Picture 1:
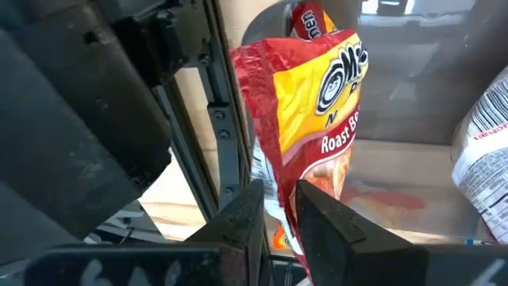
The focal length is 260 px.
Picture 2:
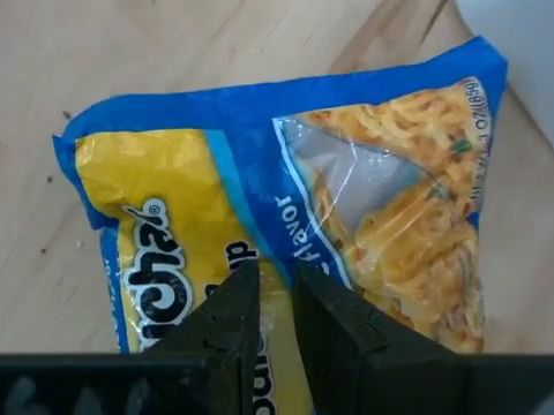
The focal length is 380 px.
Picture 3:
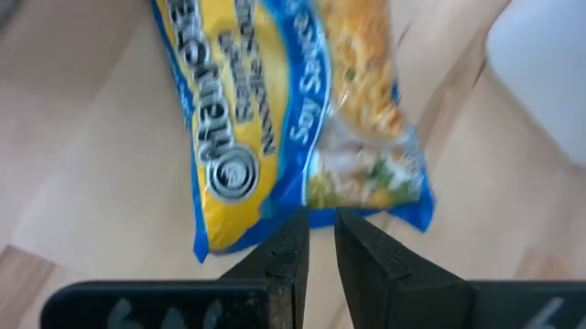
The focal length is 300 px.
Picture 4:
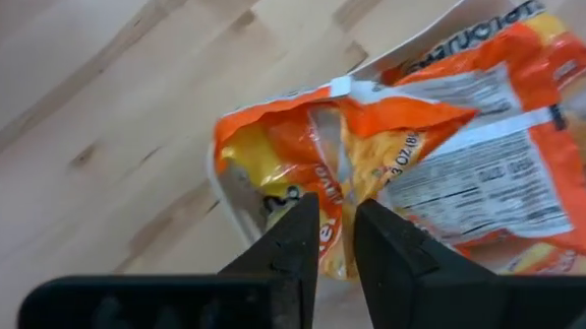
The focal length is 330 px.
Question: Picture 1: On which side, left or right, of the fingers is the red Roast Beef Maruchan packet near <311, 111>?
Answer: Right, as far as I can tell.

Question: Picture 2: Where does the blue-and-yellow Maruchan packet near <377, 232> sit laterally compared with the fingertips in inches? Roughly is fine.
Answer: Looks like 1 inch to the right.

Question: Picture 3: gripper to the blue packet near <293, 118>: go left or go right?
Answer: From what I can see, left.

